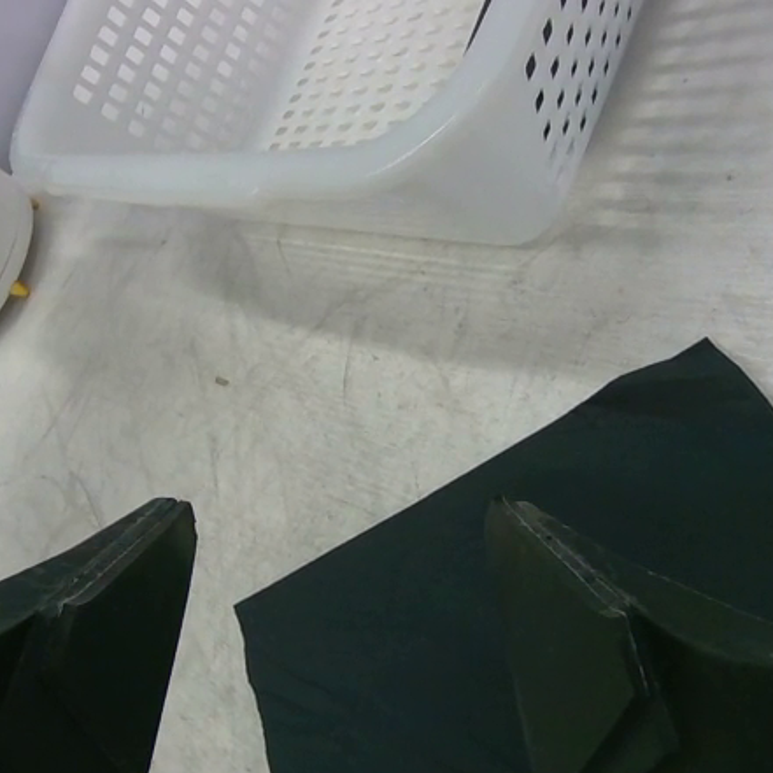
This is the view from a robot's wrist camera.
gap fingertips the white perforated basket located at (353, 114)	24 centimeters
